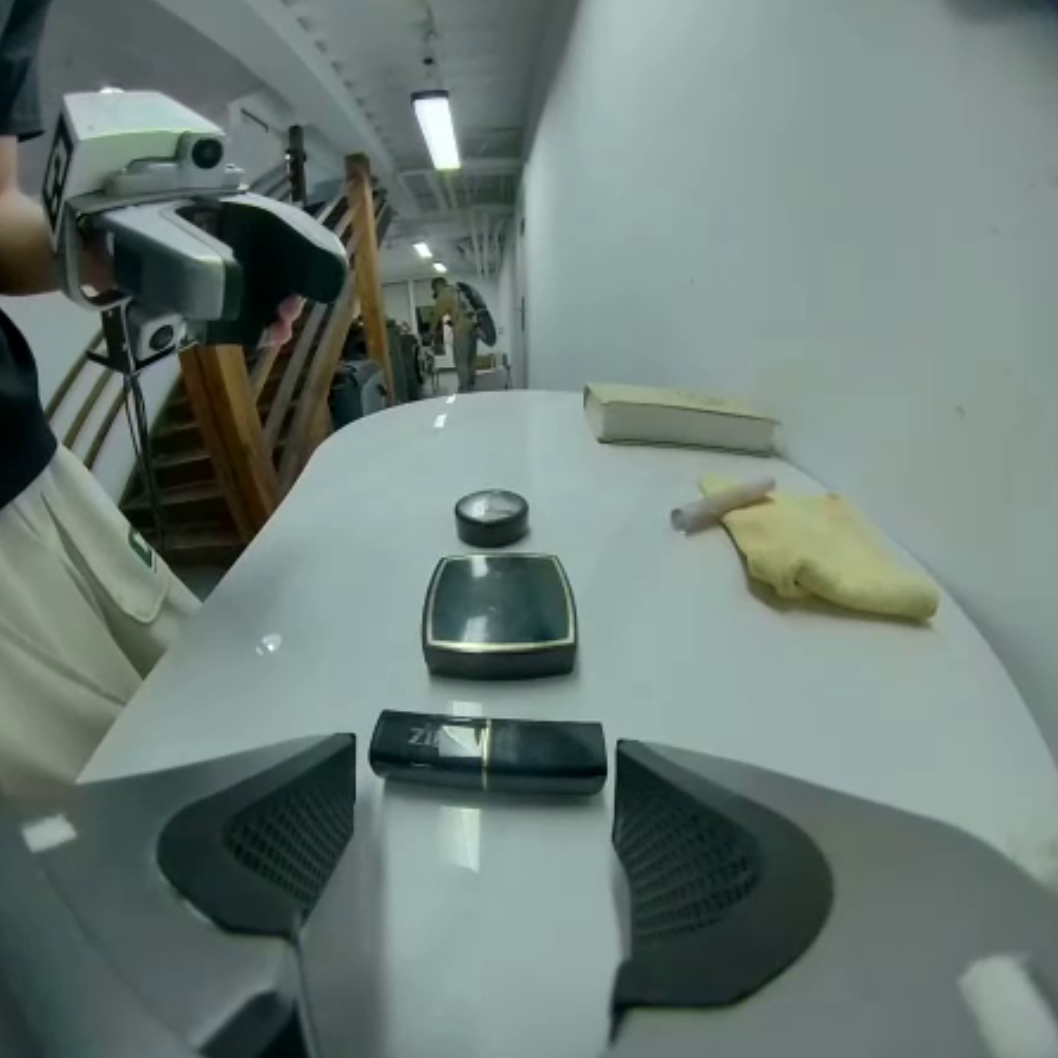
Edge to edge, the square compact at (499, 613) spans 6.5 centimetres.
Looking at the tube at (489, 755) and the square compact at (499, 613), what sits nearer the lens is the tube.
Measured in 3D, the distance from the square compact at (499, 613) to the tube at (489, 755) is 6.3 centimetres.
